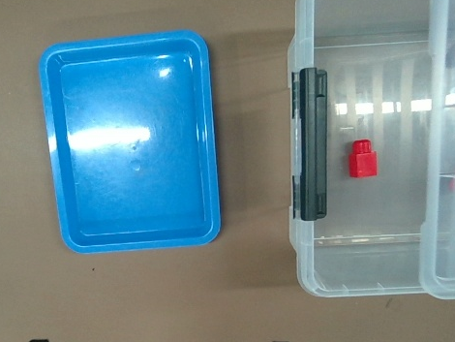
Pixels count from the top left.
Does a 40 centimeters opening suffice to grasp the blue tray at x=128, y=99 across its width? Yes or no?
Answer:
Yes
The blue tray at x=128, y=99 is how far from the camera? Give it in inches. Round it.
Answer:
24 inches
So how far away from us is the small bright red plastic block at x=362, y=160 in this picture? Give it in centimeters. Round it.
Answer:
57 centimeters
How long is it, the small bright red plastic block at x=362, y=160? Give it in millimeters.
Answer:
57 millimeters
